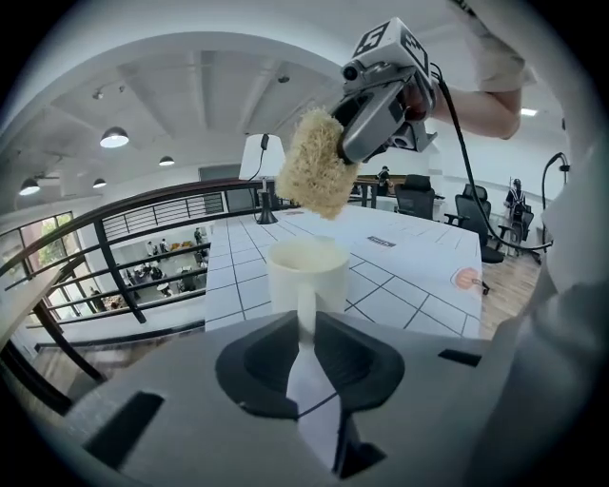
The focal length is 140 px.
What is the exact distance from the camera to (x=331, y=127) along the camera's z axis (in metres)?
0.10

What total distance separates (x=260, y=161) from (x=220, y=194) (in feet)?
17.63

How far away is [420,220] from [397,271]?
63.5cm

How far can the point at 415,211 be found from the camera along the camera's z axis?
1.38 metres

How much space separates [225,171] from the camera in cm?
483.8

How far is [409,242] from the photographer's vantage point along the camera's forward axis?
38.9cm

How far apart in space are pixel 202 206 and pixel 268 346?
6.15 metres

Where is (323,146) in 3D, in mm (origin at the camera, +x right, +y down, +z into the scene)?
(15, -75, 101)

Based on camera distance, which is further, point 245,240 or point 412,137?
point 245,240

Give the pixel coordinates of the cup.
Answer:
(307, 270)

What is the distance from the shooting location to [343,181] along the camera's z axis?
123 millimetres

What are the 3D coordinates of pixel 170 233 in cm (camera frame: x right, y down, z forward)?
(-499.3, -32.0, 425.5)

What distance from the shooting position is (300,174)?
0.11m

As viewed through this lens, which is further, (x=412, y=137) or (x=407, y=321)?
(x=407, y=321)

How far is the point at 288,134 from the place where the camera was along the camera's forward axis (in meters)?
4.73

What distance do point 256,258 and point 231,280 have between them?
88 mm

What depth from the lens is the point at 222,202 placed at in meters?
4.66

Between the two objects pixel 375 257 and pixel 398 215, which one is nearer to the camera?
pixel 375 257
